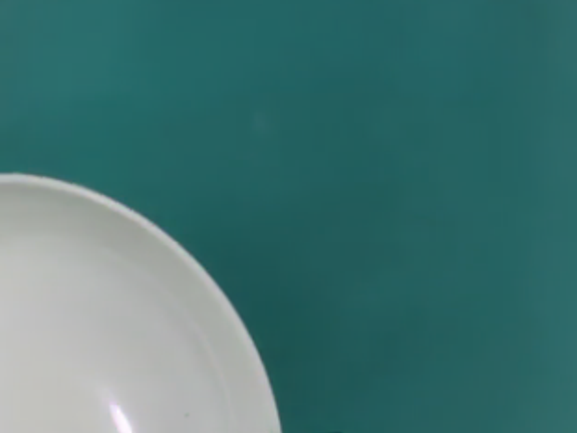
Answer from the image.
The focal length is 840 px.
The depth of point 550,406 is 45.0 cm.
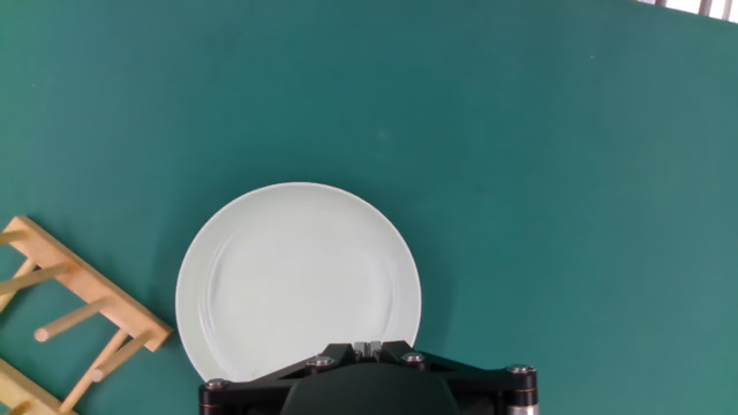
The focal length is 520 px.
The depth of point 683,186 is 46.6 cm.
